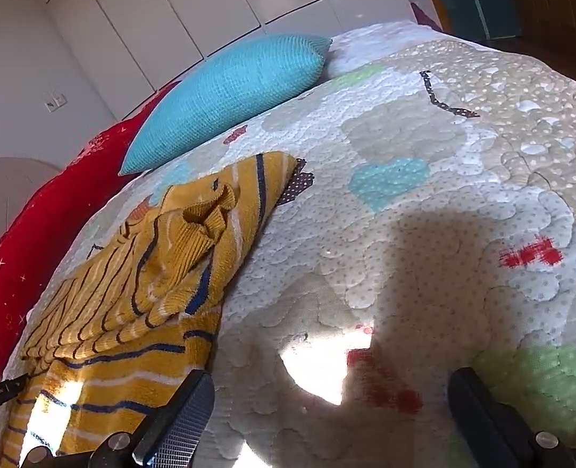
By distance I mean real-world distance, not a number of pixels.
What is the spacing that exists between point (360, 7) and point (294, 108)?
1.688 m

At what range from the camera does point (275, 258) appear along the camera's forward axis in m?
0.197

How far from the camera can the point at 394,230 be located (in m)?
0.159

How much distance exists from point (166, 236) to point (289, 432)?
165mm

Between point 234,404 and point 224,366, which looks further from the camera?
point 224,366

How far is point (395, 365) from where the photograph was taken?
0.107 meters

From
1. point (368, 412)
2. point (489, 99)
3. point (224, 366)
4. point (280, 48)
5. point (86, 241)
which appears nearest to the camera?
point (368, 412)

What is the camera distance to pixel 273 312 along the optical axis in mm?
161

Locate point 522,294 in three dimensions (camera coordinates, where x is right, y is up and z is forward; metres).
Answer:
(0.086, -0.020, 0.097)

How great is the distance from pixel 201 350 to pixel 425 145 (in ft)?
0.614

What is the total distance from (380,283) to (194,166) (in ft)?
1.290

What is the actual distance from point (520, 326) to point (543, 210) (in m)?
0.062

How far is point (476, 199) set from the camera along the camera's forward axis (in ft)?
0.467

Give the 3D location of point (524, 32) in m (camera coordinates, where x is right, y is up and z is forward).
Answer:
(1.976, 1.947, 1.943)

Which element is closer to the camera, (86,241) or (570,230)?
(570,230)

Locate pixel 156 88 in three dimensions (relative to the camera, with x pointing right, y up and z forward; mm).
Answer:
(-943, 1040, 2010)

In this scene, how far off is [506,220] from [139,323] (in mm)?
210

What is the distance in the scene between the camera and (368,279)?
145mm

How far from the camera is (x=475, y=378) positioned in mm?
79

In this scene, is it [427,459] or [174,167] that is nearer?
[427,459]

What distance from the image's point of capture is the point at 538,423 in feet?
0.210

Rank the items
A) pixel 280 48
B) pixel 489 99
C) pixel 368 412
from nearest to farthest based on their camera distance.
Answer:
pixel 368 412, pixel 489 99, pixel 280 48

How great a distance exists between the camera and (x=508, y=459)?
49 mm
